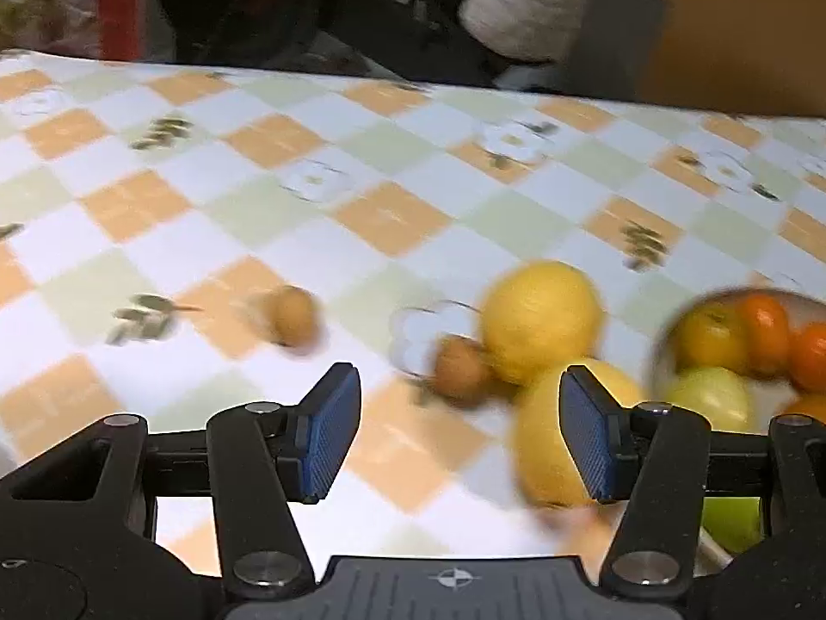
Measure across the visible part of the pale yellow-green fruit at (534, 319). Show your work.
Physical span ≈ 5.7 cm
Opposite edges: (483, 344), (595, 291)
Apparent span = sqrt((595 - 483)^2 + (344 - 291)^2) = 124 px
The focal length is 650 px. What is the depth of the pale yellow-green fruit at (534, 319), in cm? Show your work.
Depth = focal length * physical span / apparent span = 650 * 5.7 / 124 = 29.9 cm
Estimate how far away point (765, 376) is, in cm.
32.0
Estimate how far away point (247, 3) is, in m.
1.212
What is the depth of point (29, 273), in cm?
29.8
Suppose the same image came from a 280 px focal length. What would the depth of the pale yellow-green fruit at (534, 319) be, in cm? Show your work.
Depth = focal length * physical span / apparent span = 280 * 5.7 / 124 = 12.9 cm
